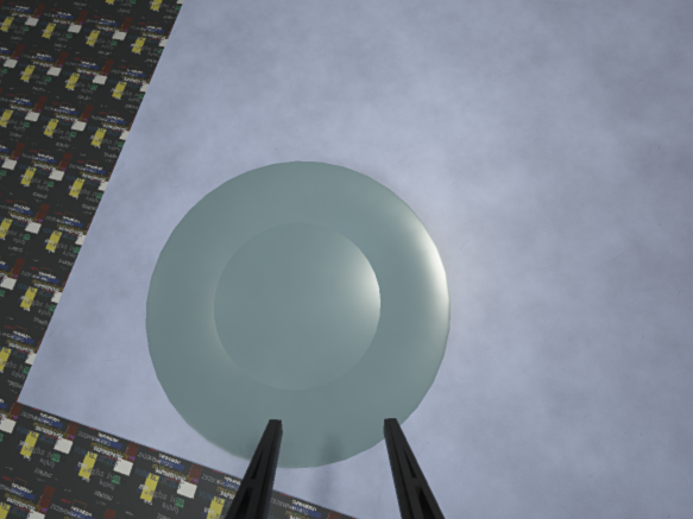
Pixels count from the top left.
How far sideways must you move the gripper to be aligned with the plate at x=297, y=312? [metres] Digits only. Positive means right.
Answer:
-0.029
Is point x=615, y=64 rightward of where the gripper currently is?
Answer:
Yes
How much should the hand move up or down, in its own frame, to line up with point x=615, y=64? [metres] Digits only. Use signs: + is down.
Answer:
-0.193
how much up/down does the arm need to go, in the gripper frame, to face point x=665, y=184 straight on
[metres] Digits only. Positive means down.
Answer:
-0.088
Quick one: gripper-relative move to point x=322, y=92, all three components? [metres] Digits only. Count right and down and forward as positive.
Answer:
-0.008, -0.174, +0.253
